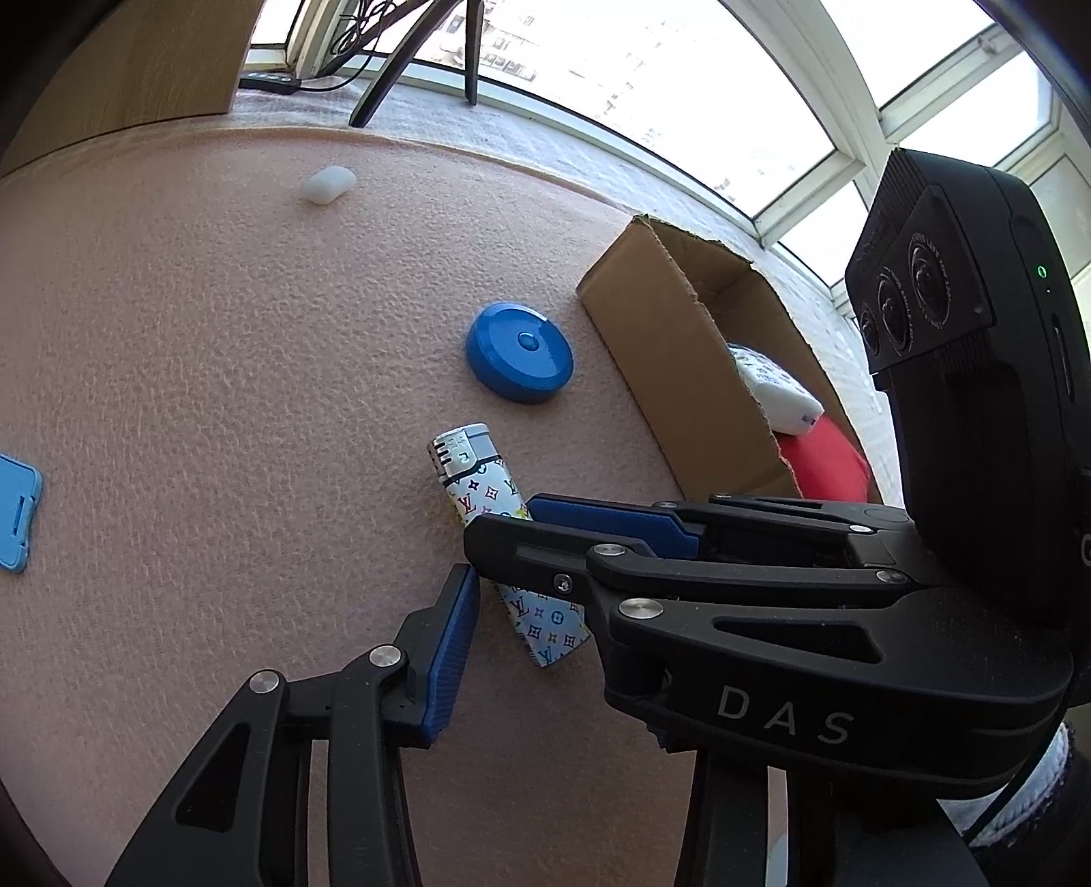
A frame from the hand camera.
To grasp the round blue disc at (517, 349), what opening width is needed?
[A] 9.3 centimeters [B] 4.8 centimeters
B
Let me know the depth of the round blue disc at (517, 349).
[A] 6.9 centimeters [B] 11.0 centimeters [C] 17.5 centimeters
C
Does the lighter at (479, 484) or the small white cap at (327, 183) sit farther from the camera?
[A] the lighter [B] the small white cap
B
